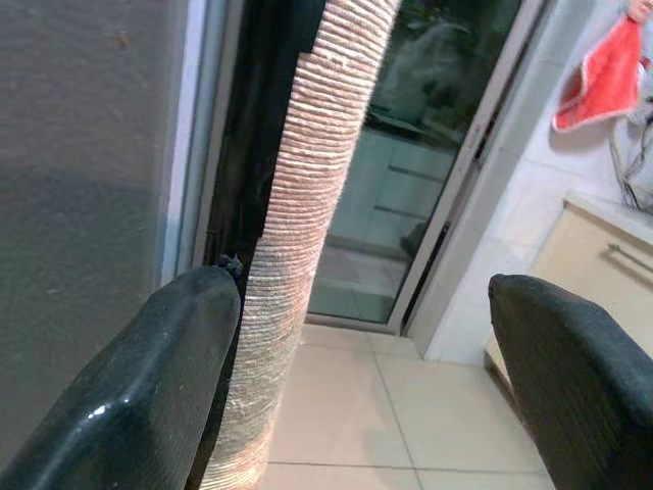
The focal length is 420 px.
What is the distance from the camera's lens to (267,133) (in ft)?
0.277

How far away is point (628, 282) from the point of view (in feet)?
3.347

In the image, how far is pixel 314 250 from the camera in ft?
0.357

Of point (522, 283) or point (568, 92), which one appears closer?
point (522, 283)

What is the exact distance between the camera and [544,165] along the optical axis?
3.740ft

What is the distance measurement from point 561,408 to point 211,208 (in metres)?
0.079

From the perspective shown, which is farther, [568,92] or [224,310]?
[568,92]

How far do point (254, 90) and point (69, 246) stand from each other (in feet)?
0.196

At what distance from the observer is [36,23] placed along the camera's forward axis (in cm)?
7.1

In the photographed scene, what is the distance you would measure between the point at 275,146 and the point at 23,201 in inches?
2.22

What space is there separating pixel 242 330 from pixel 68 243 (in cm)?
4.7

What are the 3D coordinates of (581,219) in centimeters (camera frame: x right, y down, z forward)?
(71.1, -7.2, 115.6)

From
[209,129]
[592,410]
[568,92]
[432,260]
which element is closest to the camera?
[592,410]

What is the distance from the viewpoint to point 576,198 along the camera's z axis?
1.167m

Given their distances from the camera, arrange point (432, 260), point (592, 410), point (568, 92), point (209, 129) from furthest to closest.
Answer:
point (432, 260) → point (568, 92) → point (209, 129) → point (592, 410)

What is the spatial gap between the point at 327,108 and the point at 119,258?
0.065 meters

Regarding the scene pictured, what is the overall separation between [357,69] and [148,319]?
0.063m

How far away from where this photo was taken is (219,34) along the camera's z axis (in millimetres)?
77

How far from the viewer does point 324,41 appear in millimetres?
78

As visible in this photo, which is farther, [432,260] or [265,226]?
[432,260]

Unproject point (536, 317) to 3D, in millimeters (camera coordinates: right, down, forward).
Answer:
(40, 14, 79)

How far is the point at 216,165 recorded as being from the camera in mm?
89

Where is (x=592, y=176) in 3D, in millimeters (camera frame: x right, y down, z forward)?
(742, -195, 1155)
